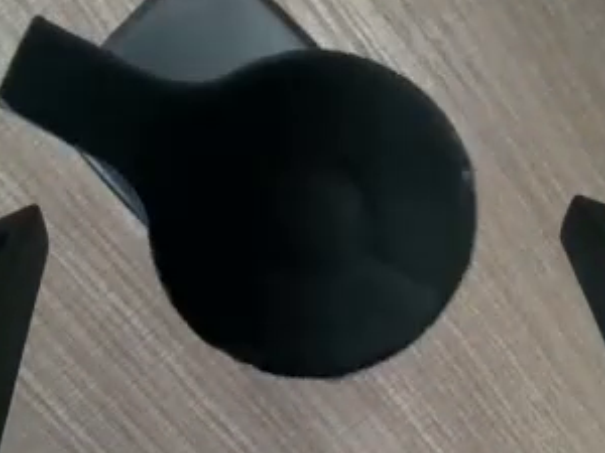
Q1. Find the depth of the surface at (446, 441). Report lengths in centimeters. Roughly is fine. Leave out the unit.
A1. 22

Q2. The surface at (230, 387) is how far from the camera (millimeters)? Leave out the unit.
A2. 207

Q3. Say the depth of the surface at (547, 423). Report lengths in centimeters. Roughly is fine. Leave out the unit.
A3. 23

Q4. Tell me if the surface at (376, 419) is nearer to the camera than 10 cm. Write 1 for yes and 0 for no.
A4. 0

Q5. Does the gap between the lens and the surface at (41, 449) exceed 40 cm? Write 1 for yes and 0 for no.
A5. 0

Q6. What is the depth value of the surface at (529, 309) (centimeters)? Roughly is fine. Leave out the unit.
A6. 22

